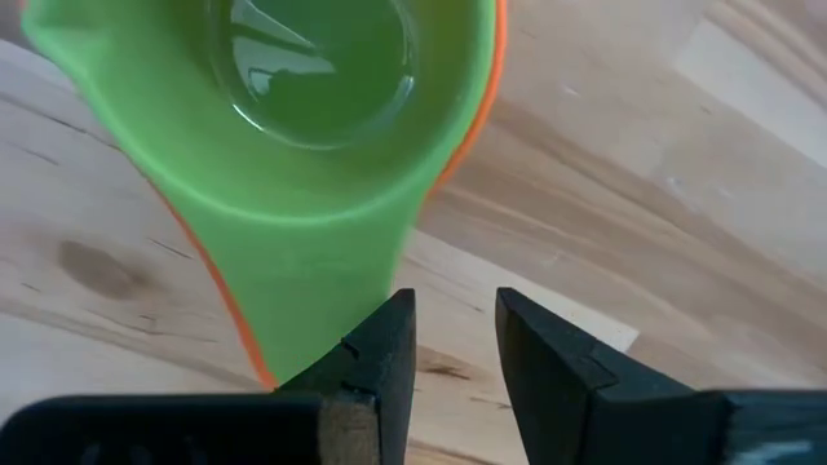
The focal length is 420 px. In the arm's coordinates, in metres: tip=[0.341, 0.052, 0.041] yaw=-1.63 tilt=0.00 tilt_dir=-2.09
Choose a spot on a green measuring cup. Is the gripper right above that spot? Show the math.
Green measuring cup: pixel (293, 208)
Spot straight below the gripper: (451, 237)
Error right in the image ≈ -0.041 m
Error up in the image ≈ 0.028 m
Image right, in the arm's axes = (cos(yaw), sin(yaw)) = (cos(-1.63), sin(-1.63)) = (-0.059, -0.998)
Image up, in the arm's axes = (-sin(yaw), cos(yaw)) = (0.998, -0.059)
Move = error right · image right + error up · image up = -0.041 · (-0.059, -0.998) + 0.028 · (0.998, -0.059) = (0.030, 0.039) m
Goal = tip + move = (0.341, 0.052) + (0.030, 0.039) = (0.371, 0.091) m
Length of the move = √(0.030² + 0.039²) = 0.049 m
Lined up (within 0.02 m)? 0.049 ≥ 0.02, so no
